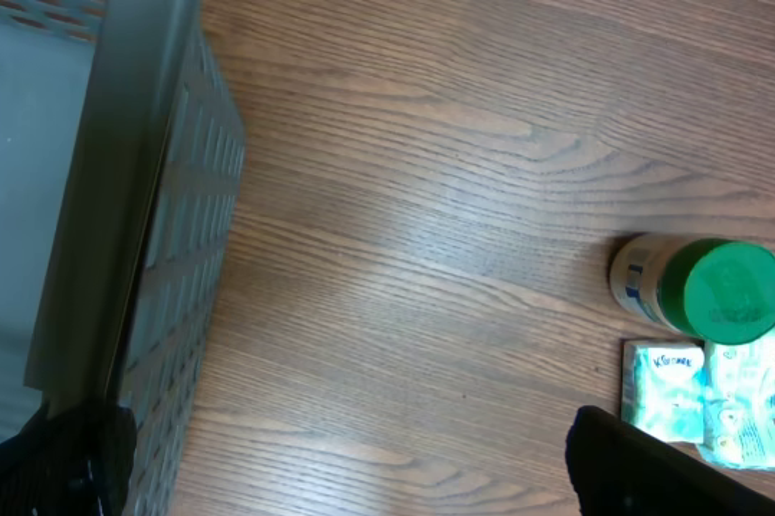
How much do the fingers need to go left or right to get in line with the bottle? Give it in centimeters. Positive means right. 22.3
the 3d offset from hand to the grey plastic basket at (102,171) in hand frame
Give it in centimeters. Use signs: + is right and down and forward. [-5.0, -4.6, 2.5]
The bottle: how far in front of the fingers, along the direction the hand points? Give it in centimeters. 17.9
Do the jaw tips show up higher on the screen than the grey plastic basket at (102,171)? no
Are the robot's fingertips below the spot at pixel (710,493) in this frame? no
